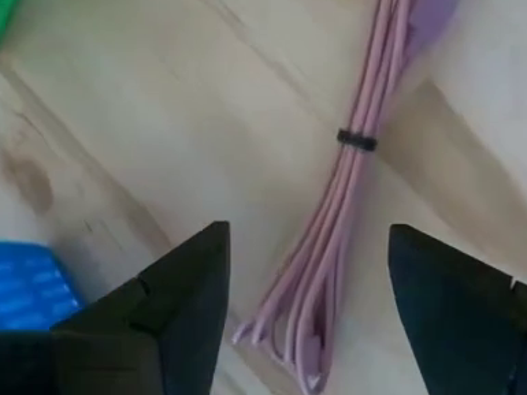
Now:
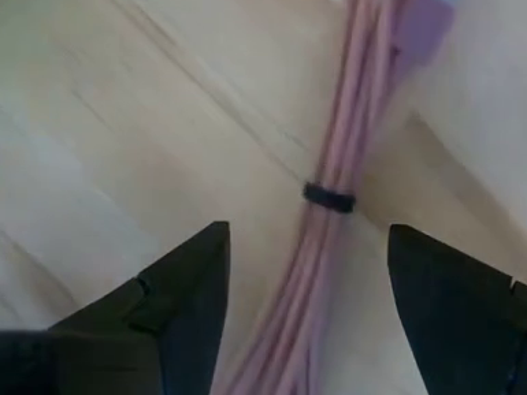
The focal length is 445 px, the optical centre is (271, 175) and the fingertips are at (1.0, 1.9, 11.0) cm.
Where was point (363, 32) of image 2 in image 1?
[386, 13]
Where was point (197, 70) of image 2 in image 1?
[262, 47]
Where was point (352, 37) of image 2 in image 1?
[378, 18]
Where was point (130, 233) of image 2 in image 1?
[202, 173]
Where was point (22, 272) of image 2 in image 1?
[117, 202]
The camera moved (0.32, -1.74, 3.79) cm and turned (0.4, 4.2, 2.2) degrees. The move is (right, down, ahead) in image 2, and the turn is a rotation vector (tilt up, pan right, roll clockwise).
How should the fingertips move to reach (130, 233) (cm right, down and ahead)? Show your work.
Same point in image 1: (202, 173)
Lens distortion: small
Corrected for the turn = (202, 173) rotated by (-0.4, -4.2, -2.2) degrees = (168, 179)
Parallax in y = 179 − 233 = -54 px
Pixels from centre = 179 − 175 = 4 px
Depth = (focal length × move down − pixels from centre × move ahead) ÷ parallax = (445 × (-1.74) − 4 × 3.79) ÷ (-54) = (-774.3 − 15.16) ÷ (-54) = -789.46 ÷ (-54) = 14.6 cm
Right of the camera = (x − centre x) × depth ÷ focal length = (130 − 271) × 14.6 ÷ 445 = -4.6 cm
Down from the camera = (y − centre y) × depth ÷ focal length = (233 − 175) × 14.6 ÷ 445 = 1.9 cm
Offset = (right, down, depth) − fingertips = (-4.6, 1.9, 14.6) − (1.0, 1.9, 11.0) = (-5.6, 0.0, 3.6) cm
If I closed now, would that point be between the fingertips? no
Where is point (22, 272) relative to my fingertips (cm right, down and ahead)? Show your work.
Same point in image 1: (117, 202)
Lens distortion: small
Corrected for the turn = (117, 202) rotated by (-0.4, -4.2, -2.2) degrees = (81, 213)
Parallax in x = 81 − 22 = 59 px
Pixels from centre = 81 − 271 = -190 px
Depth = (focal length × move right − pixels from centre × move ahead) ÷ parallax = (445 × 0.32 − (-190) × 3.79) ÷ 59 = (142.4 − (-720.1)) ÷ 59 = 862.5 ÷ 59 = 14.6 cm
Right of the camera = (x − centre x) × depth ÷ focal length = (22 − 271) × 14.6 ÷ 445 = -8.2 cm
Down from the camera = (y − centre y) × depth ÷ focal length = (272 − 175) × 14.6 ÷ 445 = 3.2 cm
Offset = (right, down, depth) − fingertips = (-8.2, 3.2, 14.6) − (1.0, 1.9, 11.0) = (-9.2, 1.3, 3.6) cm
If I closed now, would that point be between the fingertips? no
